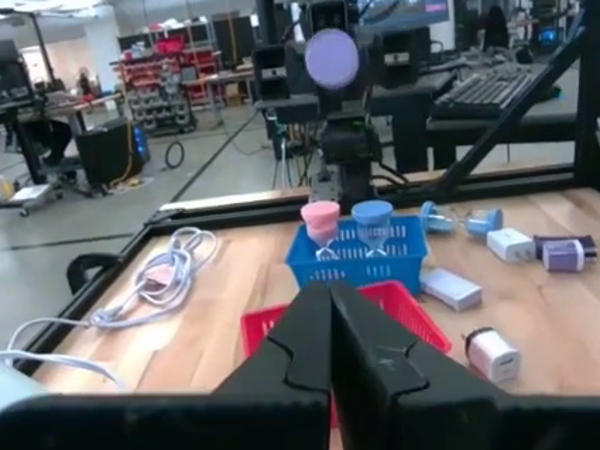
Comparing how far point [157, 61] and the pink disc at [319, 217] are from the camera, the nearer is the pink disc at [319, 217].
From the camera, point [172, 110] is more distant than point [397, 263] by 4.5 meters.
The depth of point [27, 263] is 2.9 meters.
